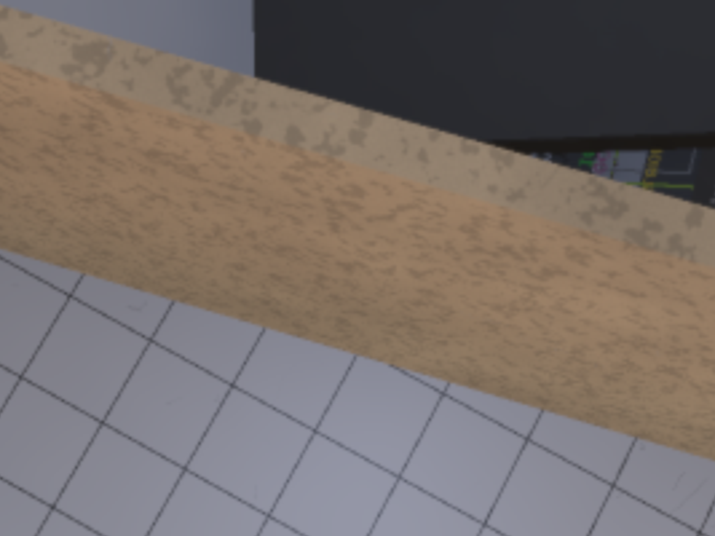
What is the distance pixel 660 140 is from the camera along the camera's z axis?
1.274 feet

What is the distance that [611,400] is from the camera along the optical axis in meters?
0.442

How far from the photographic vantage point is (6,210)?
0.429m

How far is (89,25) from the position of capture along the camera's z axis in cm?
42.3

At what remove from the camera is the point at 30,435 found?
19.11 inches

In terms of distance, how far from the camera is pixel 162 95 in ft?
0.931
